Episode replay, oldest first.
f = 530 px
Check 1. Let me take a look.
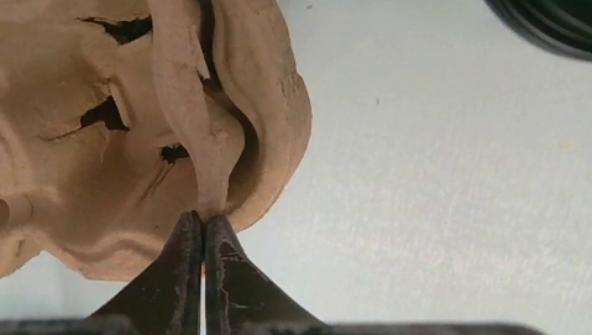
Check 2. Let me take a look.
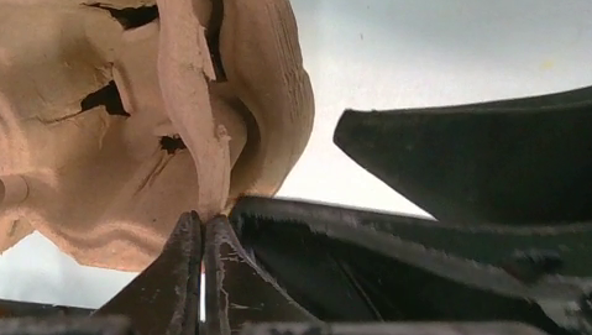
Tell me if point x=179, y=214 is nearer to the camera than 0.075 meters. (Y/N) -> N.
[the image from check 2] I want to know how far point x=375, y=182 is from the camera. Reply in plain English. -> That's 0.296 meters.
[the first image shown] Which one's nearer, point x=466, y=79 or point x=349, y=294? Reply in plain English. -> Point x=466, y=79 is closest.
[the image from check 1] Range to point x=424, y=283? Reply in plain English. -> 0.301 meters or so.
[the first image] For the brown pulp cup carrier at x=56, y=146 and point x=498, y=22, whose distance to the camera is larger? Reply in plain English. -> Point x=498, y=22 is further away.
